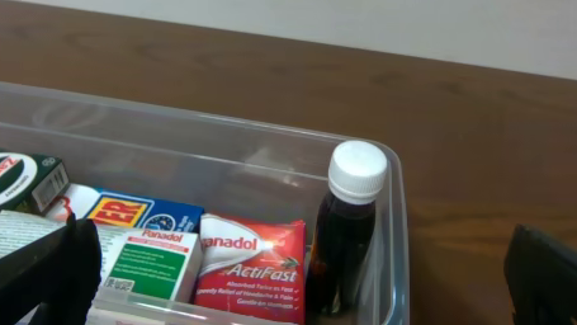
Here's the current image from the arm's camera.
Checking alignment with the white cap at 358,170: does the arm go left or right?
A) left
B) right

B

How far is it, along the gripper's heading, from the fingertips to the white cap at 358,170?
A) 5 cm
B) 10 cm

B

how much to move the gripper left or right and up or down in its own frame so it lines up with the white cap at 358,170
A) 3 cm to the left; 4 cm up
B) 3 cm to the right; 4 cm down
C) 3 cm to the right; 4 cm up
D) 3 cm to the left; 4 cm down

B

